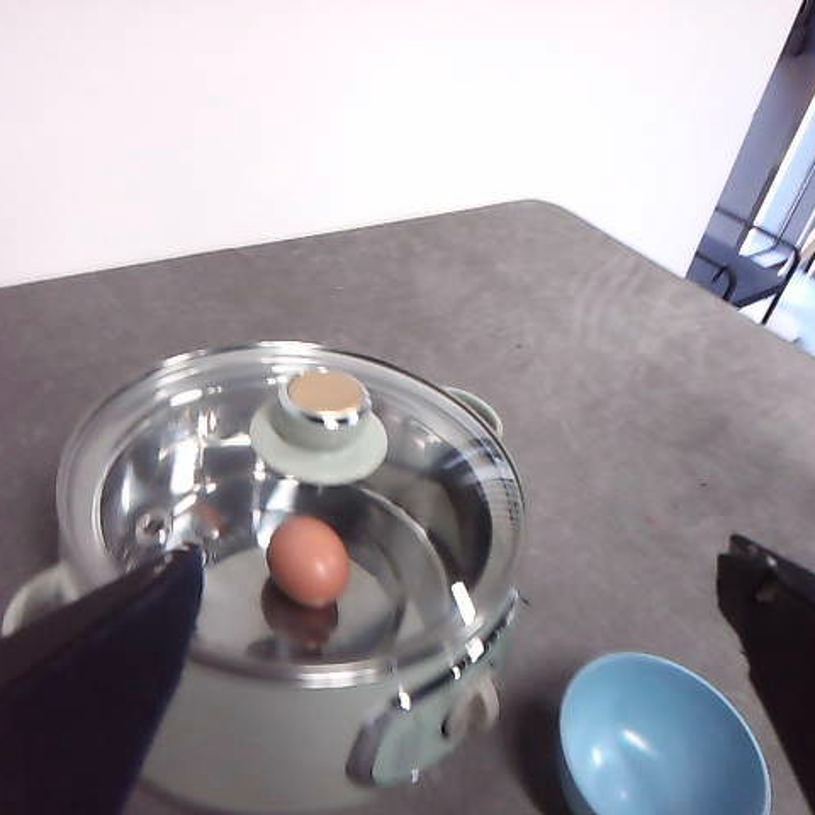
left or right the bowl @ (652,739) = right
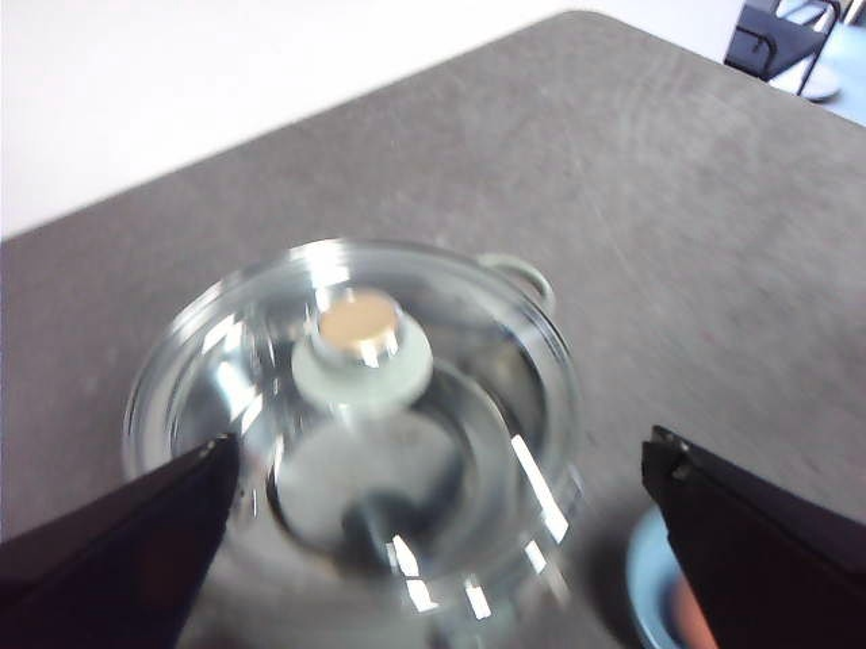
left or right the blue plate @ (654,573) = right
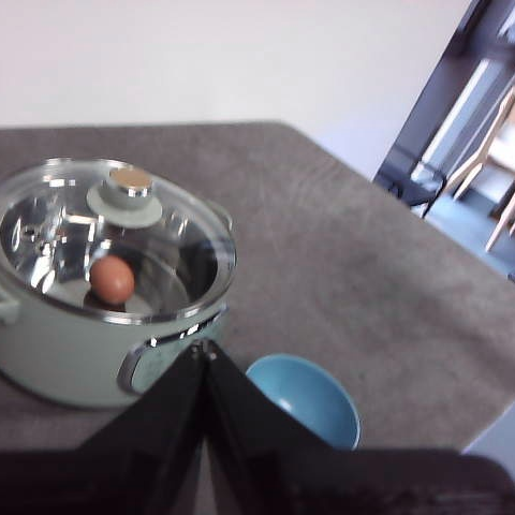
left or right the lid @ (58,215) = left
